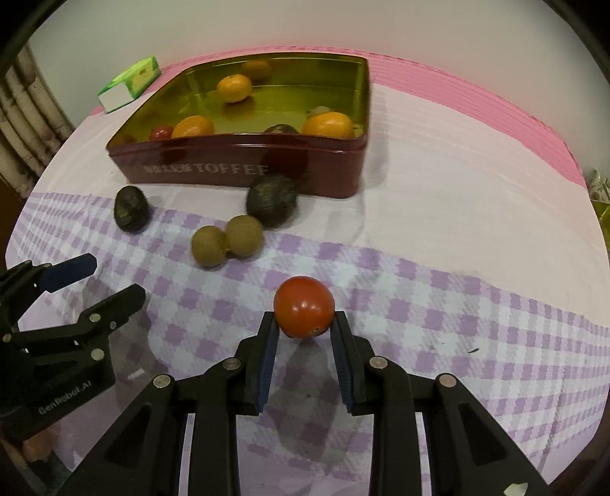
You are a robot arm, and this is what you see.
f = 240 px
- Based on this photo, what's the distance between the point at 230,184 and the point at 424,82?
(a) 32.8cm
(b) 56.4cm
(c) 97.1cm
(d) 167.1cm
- (a) 32.8cm
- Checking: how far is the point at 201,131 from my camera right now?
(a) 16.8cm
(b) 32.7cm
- (a) 16.8cm
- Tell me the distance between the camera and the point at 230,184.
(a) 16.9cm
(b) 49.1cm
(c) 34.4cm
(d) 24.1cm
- (a) 16.9cm
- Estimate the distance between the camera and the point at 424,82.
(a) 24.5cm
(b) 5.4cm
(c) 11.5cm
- (a) 24.5cm
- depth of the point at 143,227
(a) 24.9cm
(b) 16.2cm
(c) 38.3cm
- (b) 16.2cm
